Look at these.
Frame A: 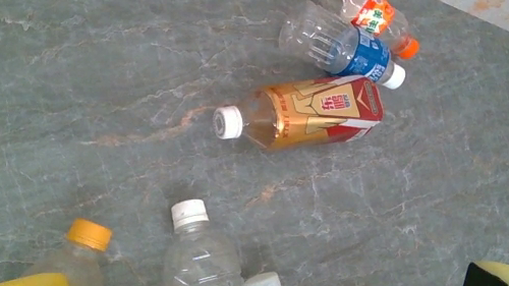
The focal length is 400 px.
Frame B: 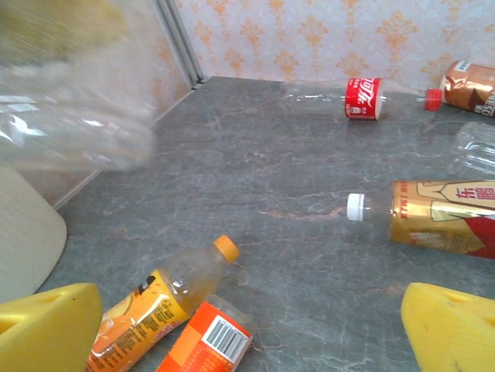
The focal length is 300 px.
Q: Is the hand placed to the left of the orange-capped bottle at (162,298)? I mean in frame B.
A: No.
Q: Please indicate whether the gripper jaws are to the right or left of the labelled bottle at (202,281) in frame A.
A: Right.
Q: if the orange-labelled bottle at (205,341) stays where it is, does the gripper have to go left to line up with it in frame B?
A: Yes.
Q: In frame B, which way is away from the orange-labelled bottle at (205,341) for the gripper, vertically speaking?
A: Up.
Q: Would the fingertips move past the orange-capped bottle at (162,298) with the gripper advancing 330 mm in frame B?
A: Yes.
